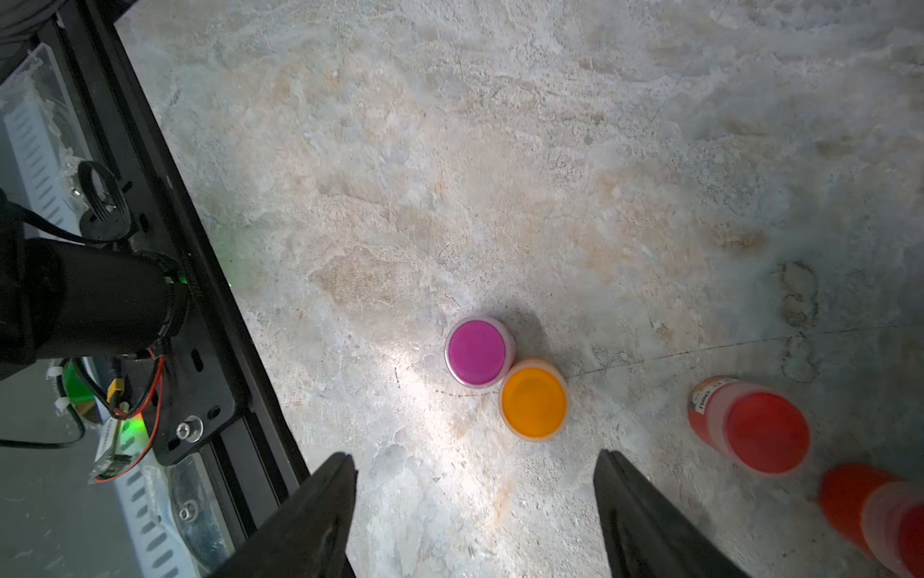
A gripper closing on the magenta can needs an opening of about 3.5 cm.
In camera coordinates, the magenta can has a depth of 15.7 cm.
